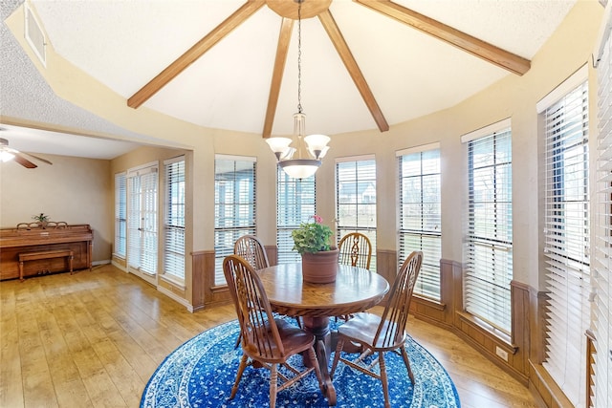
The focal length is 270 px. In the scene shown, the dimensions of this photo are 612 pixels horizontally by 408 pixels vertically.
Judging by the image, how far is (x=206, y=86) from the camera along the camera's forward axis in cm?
325

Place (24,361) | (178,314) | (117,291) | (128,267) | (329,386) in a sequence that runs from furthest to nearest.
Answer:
(128,267), (117,291), (178,314), (24,361), (329,386)

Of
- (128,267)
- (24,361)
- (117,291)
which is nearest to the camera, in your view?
(24,361)

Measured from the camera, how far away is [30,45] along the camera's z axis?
1504 mm

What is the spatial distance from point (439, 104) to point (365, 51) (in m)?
1.06

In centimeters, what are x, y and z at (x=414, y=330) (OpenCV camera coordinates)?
(126, 147, 314)

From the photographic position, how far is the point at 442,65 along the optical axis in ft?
8.80

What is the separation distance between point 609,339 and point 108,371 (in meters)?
3.32

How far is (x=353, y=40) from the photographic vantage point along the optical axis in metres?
2.82

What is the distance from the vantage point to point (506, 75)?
237 centimetres

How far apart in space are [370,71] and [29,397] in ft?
14.2

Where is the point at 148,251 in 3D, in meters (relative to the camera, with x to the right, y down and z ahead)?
(-2.99, 0.91, 5.11)

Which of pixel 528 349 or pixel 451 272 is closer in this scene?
pixel 528 349

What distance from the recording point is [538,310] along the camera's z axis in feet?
6.64

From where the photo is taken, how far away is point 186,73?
2994mm

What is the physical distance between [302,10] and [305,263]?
2220 millimetres

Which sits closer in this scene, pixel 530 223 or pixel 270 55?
pixel 530 223

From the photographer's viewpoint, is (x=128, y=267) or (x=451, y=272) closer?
(x=451, y=272)

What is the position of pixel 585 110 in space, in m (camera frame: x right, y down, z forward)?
(1.65, -0.55, 1.59)

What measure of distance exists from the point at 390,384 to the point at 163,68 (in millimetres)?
3603

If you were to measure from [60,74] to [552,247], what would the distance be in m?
3.94

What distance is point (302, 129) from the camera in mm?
3994

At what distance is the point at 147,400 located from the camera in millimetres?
2006
